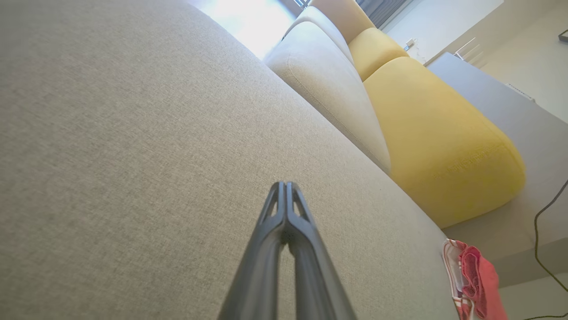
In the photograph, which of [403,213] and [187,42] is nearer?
[187,42]

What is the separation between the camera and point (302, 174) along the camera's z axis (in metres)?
0.269

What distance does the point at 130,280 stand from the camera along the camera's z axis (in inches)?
4.78

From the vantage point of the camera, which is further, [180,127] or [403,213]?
[403,213]

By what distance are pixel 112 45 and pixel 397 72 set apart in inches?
58.23

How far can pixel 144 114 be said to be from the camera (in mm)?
174

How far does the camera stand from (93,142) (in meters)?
0.140

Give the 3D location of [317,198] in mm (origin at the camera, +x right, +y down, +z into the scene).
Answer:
(41, 35, 263)

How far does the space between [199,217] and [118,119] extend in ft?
0.313

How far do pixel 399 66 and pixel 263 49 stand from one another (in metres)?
0.925

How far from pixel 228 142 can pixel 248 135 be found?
0.107 ft

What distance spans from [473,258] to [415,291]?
8.76 inches

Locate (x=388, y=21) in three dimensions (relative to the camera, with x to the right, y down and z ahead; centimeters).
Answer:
(146.6, -207.8, 295.8)

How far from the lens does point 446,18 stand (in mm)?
1823

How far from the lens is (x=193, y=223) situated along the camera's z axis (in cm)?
15.7

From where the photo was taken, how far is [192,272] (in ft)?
0.470

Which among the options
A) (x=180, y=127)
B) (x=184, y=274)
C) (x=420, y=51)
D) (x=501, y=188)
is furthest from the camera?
(x=420, y=51)

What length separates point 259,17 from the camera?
1.893 metres

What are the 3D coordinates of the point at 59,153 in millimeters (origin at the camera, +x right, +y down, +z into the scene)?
(-136, -10, 126)

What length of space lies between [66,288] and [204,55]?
274 mm

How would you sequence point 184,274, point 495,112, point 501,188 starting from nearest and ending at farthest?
point 184,274 → point 501,188 → point 495,112

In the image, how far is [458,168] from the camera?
2.276ft

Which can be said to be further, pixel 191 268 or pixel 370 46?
pixel 370 46
